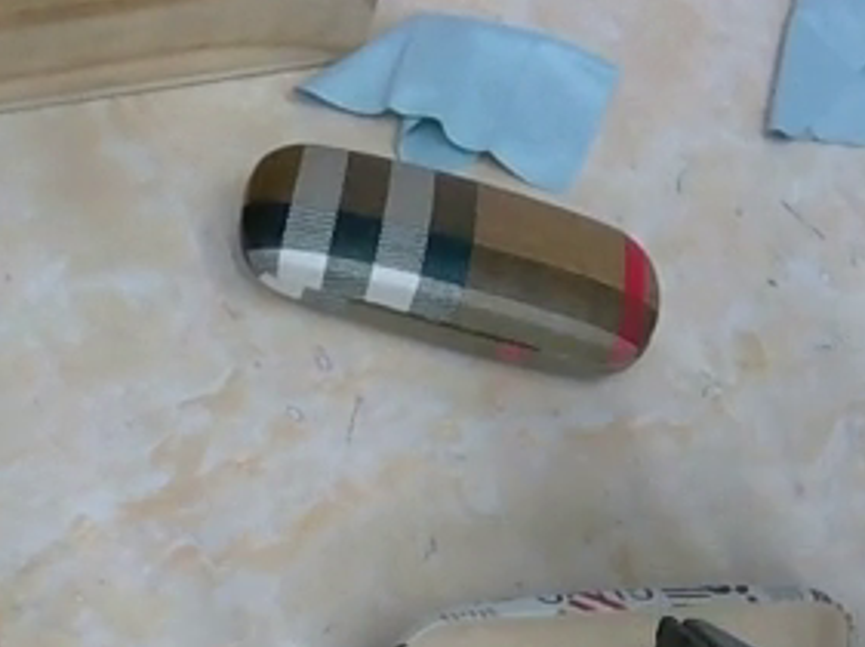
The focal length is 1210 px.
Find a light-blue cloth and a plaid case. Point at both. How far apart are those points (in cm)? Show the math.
Light-blue cloth: at (475, 87), depth ≈ 49.6 cm
Plaid case: at (475, 266), depth ≈ 42.5 cm
Gap in the image plane ≈ 8.8 cm
Depth gap = 49.6 - 42.5 = 7.1 cm
Straight-line distance = √(gap in the image plane² + depth gap²) = √(8.8² + 7.1²) = 11.3 cm
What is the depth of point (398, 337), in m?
0.454
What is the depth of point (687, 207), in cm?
50.3
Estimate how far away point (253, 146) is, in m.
0.477
